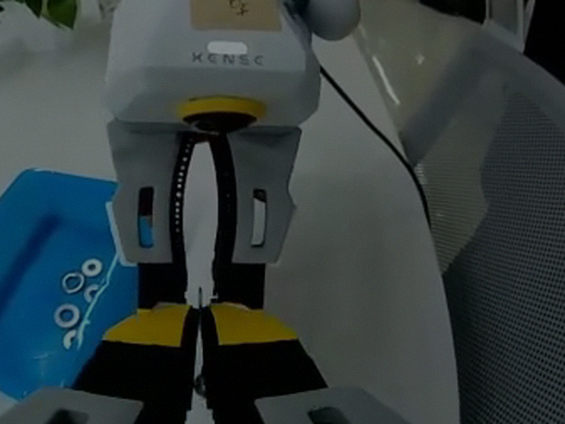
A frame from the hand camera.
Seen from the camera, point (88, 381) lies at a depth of 6.2 cm.
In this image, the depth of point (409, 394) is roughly 20.6 cm.
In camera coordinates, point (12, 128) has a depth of 34.9 cm.
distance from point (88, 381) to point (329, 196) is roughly 28.4 cm
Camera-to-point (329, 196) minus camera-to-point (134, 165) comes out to 18.9 cm.
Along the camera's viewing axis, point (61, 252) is 24.3 cm out.
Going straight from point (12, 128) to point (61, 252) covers 24.3 cm.
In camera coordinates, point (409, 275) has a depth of 27.5 cm.
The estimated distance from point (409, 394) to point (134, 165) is 22.0 cm.
